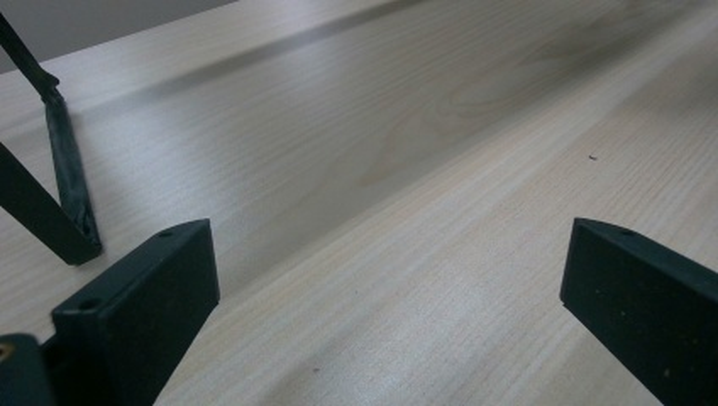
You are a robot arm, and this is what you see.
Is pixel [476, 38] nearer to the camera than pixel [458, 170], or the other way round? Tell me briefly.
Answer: The closer one is pixel [458, 170].
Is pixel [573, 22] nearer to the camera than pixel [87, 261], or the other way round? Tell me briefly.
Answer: The closer one is pixel [87, 261].
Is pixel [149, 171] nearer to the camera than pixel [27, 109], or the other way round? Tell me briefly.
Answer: The closer one is pixel [149, 171].
